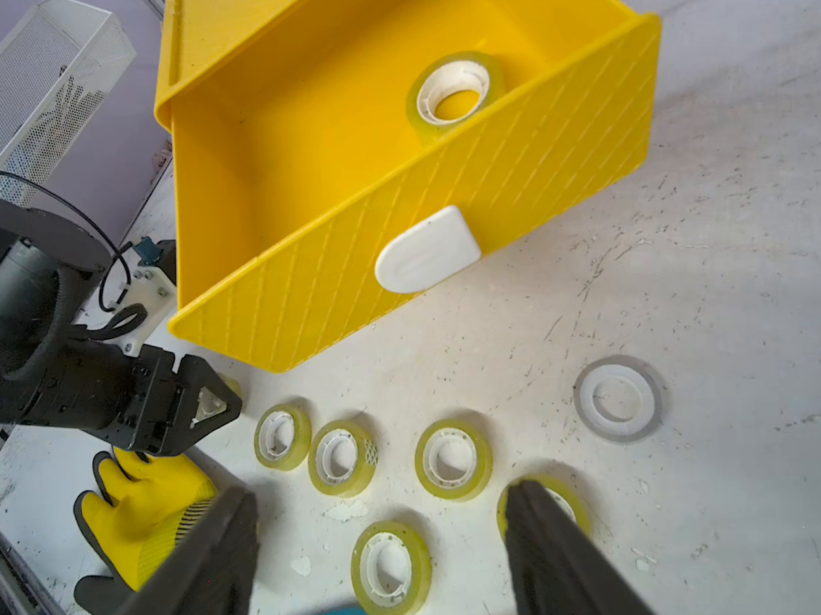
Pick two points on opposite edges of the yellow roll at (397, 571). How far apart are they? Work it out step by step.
Physical size ~ 5.1 cm
Opposite edges: (351, 571), (431, 571)
Size in the image = 431 - 351 = 80 px
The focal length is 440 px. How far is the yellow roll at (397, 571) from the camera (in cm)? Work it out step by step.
Depth = focal length * physical size / size in the image = 440 * 5.1 / 80 = 28.1 cm
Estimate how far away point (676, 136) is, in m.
0.329
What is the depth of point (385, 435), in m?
0.326
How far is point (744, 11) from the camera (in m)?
0.351
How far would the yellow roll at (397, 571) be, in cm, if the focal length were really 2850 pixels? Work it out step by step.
Depth = focal length * physical size / size in the image = 2850 * 5.1 / 80 = 181.7 cm
